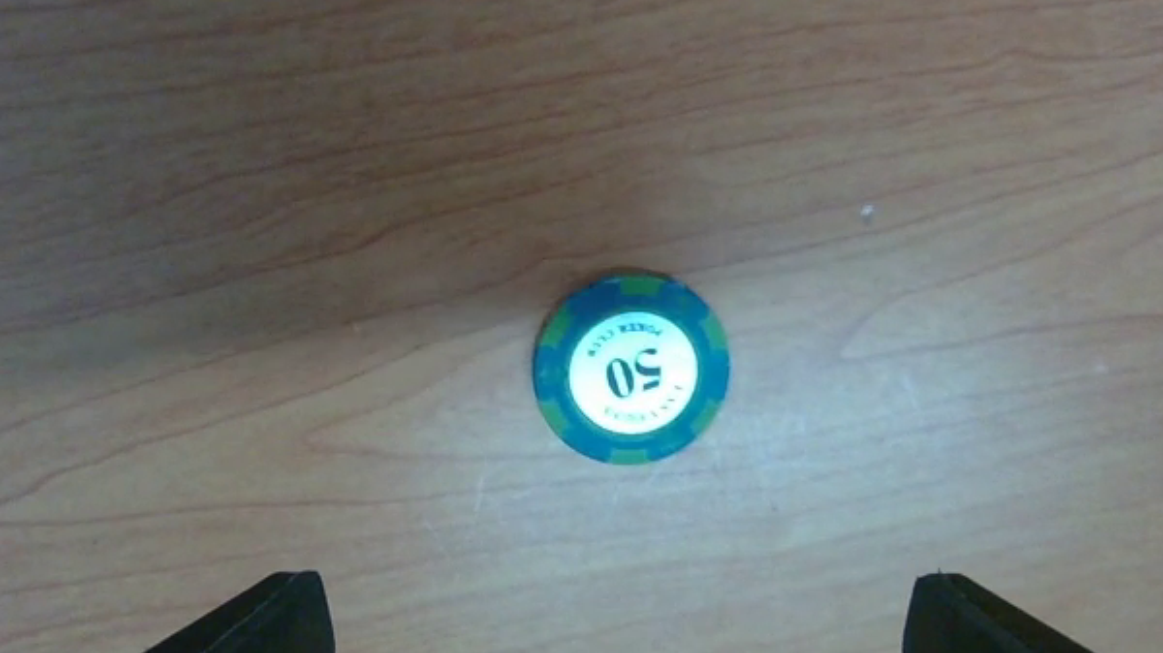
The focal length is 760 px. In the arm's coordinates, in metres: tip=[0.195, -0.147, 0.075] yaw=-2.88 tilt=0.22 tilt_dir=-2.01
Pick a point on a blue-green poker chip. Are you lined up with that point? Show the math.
Blue-green poker chip: pixel (630, 367)
Spot straight below the gripper: (574, 437)
Gap right in the image ≈ 0.011 m
Gap up in the image ≈ 0.015 m
Image right, in the arm's axes = (cos(yaw), sin(yaw)) = (cos(-2.88), sin(-2.88)) = (-0.966, -0.259)
Image up, in the arm's axes = (-sin(yaw), cos(yaw)) = (0.259, -0.966)
Move = gap right × image right + gap up × image up = 0.011 × (-0.966, -0.259) + 0.015 × (0.259, -0.966) = (-0.007, -0.017) m
Goal = tip + move = (0.195, -0.147) + (-0.007, -0.017) = (0.188, -0.164) m
Length of the move = √((-0.007)² + (-0.017)²) = 0.018 m
Lined up (within 0.02 m)? 0.018 < 0.02, so yes
